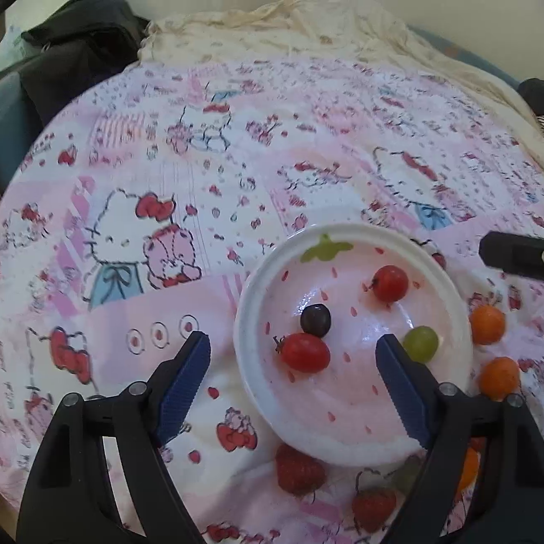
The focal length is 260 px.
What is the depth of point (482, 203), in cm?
28.1
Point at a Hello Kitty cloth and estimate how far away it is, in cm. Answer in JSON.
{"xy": [135, 221], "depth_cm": 20.4}
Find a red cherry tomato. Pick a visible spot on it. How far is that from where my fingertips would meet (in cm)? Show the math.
Where the fingertips would meet: pixel (291, 336), depth ≈ 13.1 cm
Red cherry tomato: pixel (389, 282), depth ≈ 20.4 cm
Forward = object depth - fingertip depth = 20.4 - 13.1 = 7.3 cm
Right of the fingertips ≈ 8.1 cm
Down from the fingertips ≈ -2.4 cm
Total distance = √(forward² + right² + down²) = √(7.3² + 8.1² + (-2.4)²) = 11.2 cm
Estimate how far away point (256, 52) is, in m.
0.558
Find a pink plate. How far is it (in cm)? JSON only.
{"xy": [337, 414], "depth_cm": 16.5}
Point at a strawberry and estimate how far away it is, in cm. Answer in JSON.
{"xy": [301, 475], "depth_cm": 12.0}
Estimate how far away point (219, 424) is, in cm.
14.5
